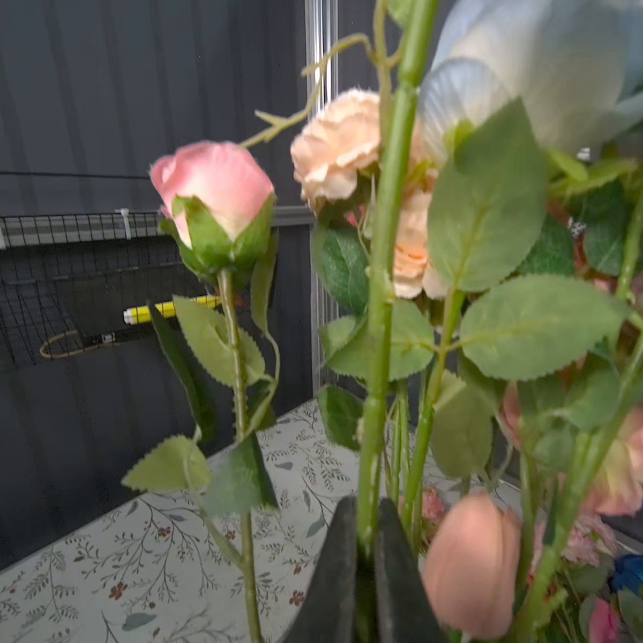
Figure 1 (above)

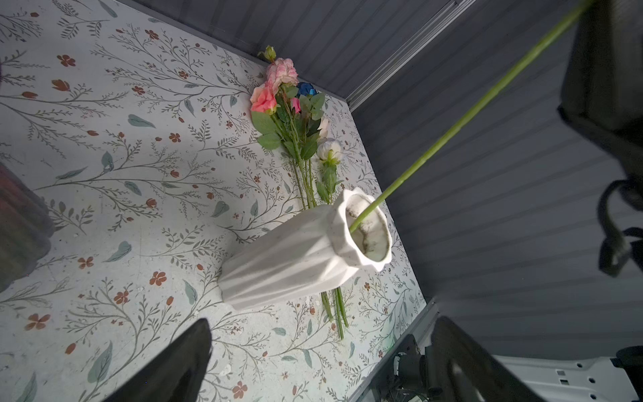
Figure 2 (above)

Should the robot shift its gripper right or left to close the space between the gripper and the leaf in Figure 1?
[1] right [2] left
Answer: [1]
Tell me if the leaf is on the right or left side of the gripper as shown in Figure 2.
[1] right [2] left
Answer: [2]
